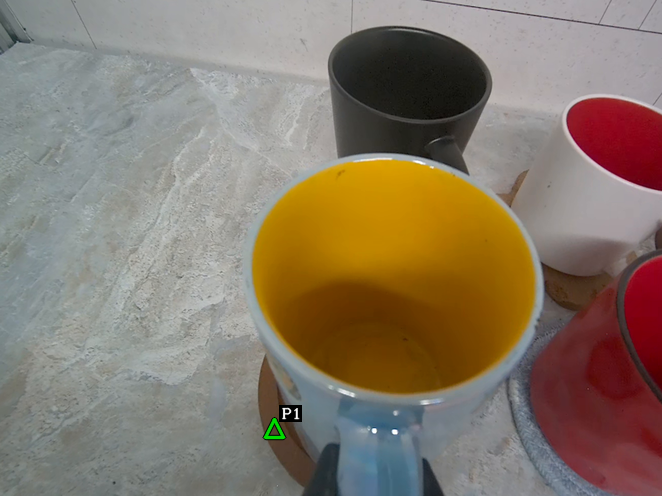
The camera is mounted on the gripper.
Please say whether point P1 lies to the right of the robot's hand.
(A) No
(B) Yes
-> (A) No
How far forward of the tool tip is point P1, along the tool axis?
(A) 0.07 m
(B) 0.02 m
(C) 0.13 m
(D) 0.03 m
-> (A) 0.07 m
